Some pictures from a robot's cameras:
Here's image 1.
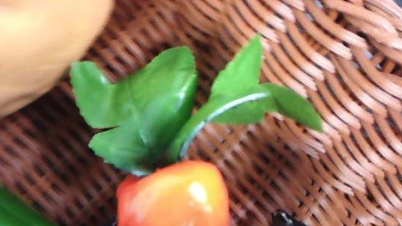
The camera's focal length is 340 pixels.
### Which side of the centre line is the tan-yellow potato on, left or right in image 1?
left

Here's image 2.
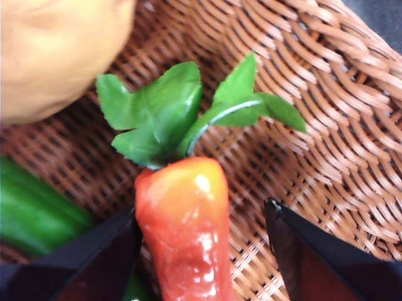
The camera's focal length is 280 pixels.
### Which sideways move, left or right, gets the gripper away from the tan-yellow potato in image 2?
right

